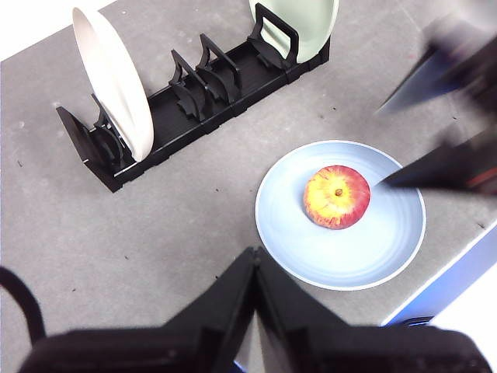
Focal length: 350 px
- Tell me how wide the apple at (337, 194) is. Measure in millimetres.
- 77 millimetres.
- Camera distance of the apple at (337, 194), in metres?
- 0.410 metres.
